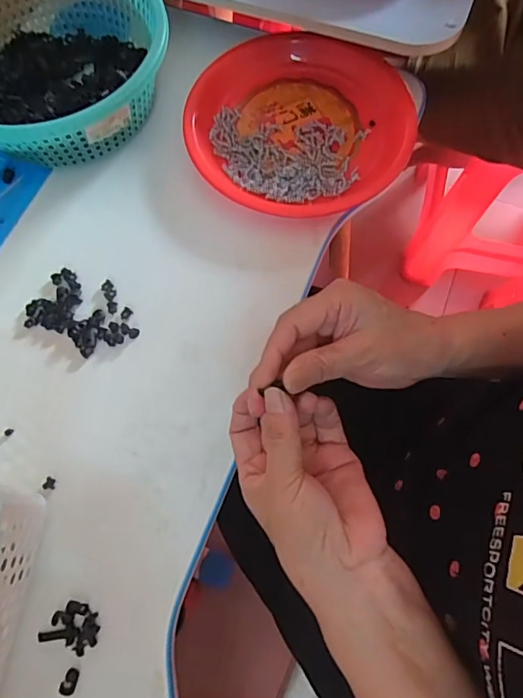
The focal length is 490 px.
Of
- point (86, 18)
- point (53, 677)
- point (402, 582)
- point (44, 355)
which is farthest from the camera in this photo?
point (86, 18)

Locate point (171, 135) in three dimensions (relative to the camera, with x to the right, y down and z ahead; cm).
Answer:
(-10.0, -23.6, 52.2)

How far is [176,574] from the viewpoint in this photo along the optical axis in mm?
393

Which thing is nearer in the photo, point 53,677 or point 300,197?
point 53,677

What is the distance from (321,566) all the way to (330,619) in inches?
1.16

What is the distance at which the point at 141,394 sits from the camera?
1.420ft

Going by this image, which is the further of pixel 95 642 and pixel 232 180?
pixel 232 180

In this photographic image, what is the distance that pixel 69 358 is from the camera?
0.45m

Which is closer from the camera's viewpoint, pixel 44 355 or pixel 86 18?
pixel 44 355

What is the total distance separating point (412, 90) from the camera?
50.7cm

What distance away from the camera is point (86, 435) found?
428 mm

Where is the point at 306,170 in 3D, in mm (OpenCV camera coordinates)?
(45, -179, 477)

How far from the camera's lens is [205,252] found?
47.3cm

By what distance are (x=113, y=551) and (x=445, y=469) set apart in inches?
10.29

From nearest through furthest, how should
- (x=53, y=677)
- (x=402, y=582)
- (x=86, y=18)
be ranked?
(x=402, y=582) → (x=53, y=677) → (x=86, y=18)

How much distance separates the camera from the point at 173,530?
39.9 centimetres

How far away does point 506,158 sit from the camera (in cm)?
70.4

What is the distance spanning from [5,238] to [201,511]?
0.34 metres

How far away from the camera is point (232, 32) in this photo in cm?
56.6

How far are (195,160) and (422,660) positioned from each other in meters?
0.43

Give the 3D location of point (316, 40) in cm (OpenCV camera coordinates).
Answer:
(6.0, -33.7, 51.0)

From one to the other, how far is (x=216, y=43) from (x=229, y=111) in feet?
0.44

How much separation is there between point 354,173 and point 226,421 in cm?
27.3
